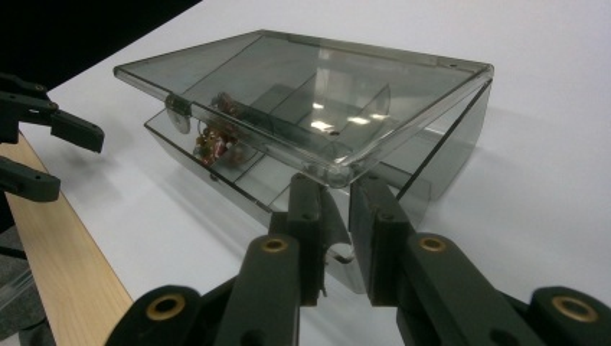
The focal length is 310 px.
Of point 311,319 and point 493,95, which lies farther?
point 493,95

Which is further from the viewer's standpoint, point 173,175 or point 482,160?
point 173,175

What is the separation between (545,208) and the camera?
0.16 meters

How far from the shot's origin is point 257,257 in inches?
2.63

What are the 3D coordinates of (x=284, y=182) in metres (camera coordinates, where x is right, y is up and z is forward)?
(-0.013, -0.006, 0.209)

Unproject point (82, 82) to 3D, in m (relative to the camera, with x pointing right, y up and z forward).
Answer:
(-0.299, 0.123, 0.419)

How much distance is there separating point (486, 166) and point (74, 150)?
36.1 cm

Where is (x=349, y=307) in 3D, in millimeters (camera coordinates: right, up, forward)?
(22, -64, 150)

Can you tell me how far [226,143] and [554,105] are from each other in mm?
220

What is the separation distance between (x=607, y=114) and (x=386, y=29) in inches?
7.56

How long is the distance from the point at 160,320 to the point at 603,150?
0.743 ft

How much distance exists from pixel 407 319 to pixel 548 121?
0.615ft

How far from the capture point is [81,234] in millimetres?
256

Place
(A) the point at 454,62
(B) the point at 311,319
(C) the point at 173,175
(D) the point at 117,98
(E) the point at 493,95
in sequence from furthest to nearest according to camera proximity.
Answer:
(D) the point at 117,98, (C) the point at 173,175, (E) the point at 493,95, (A) the point at 454,62, (B) the point at 311,319

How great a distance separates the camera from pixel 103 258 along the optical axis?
0.765 ft

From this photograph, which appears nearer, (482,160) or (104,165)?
(482,160)

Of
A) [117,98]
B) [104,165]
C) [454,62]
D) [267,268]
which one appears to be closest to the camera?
[267,268]

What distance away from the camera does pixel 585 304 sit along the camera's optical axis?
2.14 inches

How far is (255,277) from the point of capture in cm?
6.0

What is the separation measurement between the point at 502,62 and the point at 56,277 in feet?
1.23

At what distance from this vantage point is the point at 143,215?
22.6 centimetres

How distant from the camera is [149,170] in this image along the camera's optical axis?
259 millimetres

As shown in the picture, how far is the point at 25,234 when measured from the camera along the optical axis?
278 millimetres
